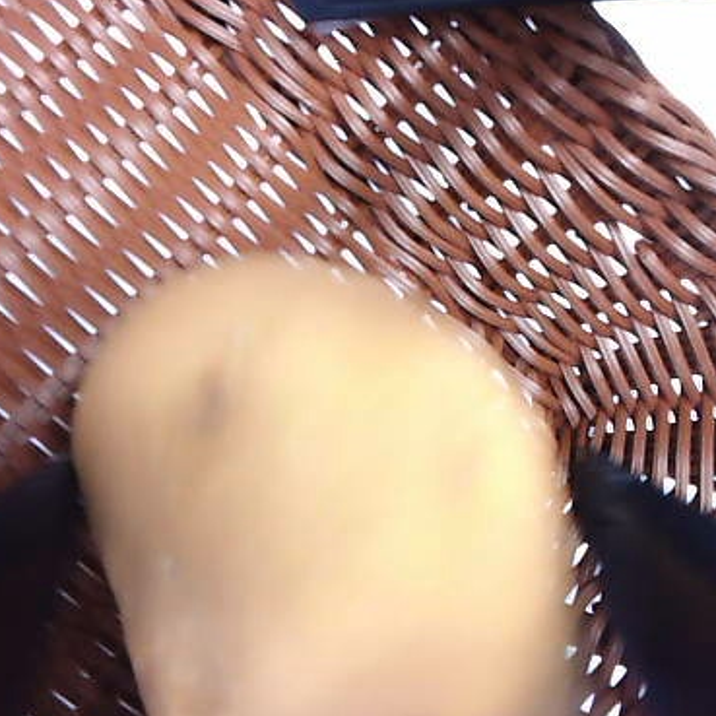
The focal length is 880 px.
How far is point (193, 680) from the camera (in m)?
0.104
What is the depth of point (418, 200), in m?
0.188
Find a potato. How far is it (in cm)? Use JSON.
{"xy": [317, 495], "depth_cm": 10.6}
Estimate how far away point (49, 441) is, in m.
0.161
